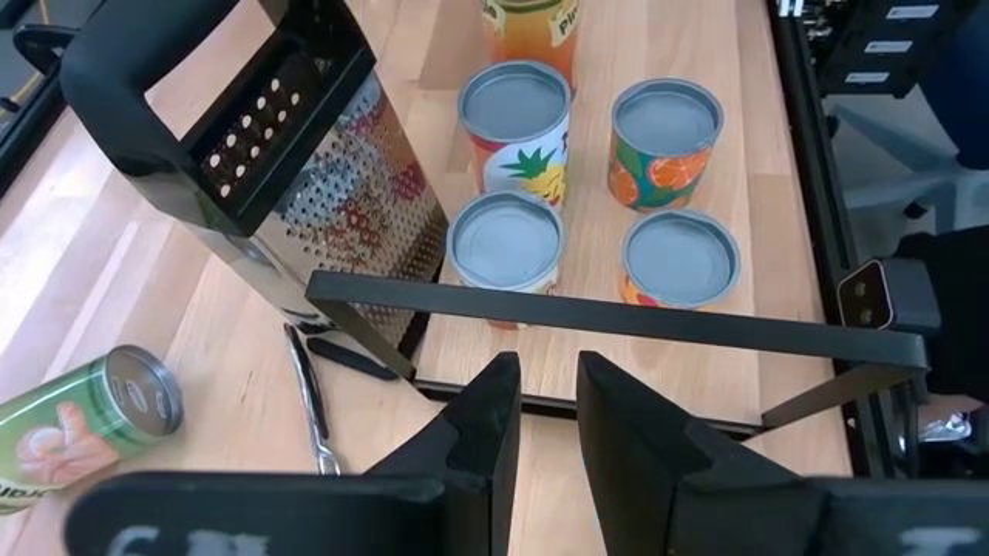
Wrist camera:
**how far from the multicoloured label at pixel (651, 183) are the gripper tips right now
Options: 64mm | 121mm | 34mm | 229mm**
229mm

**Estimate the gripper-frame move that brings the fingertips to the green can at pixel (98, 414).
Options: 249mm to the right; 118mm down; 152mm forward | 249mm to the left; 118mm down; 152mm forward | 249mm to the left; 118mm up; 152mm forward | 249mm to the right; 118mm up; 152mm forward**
249mm to the left; 118mm down; 152mm forward

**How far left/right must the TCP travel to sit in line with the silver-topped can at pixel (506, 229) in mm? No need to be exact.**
7mm to the left.

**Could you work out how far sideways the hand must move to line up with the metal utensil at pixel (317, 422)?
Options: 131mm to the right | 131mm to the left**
131mm to the left

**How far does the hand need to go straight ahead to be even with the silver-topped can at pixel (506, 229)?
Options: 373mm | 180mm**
180mm

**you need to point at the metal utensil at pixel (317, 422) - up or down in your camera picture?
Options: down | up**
down

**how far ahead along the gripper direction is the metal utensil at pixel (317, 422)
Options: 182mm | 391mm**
182mm

